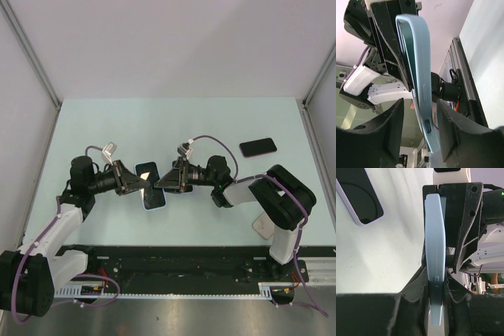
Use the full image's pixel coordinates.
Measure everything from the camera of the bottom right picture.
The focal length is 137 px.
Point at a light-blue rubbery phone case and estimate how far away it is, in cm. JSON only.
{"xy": [435, 238], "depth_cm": 8.3}
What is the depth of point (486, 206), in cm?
25.9
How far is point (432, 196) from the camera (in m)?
0.104
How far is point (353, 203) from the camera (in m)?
0.245
